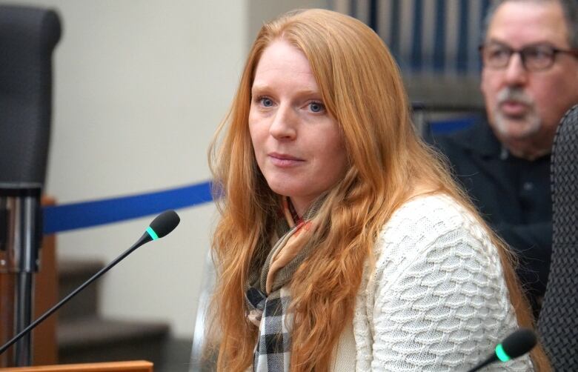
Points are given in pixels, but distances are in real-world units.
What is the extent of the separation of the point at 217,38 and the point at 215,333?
5404 millimetres

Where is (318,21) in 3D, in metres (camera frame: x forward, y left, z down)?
(4.26, -0.06, -0.33)

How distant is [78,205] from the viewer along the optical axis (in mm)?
7047

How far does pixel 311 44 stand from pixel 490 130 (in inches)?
125

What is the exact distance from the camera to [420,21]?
10.7 m

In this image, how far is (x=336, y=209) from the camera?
13.9 feet

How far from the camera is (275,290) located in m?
4.36

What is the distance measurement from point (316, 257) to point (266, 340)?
21 centimetres

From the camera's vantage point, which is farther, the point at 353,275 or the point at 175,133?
the point at 175,133

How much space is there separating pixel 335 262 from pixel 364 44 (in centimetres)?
45

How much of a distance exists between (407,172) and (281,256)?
31 cm

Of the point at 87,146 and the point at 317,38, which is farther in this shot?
the point at 87,146

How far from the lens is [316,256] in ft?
13.8

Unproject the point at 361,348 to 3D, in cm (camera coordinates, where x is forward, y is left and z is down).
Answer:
(400, -14, 31)

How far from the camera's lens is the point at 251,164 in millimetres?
4762

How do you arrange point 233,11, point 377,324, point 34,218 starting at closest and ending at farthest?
1. point 377,324
2. point 34,218
3. point 233,11

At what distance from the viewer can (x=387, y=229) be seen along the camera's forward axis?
4.04m

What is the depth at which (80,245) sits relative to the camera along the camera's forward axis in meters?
11.3

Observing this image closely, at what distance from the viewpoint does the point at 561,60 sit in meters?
6.98

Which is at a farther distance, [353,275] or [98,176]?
[98,176]

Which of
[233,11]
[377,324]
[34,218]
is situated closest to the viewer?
[377,324]

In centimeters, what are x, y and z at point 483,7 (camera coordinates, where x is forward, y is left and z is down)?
(1041, -96, -89)

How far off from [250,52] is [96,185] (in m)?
6.83
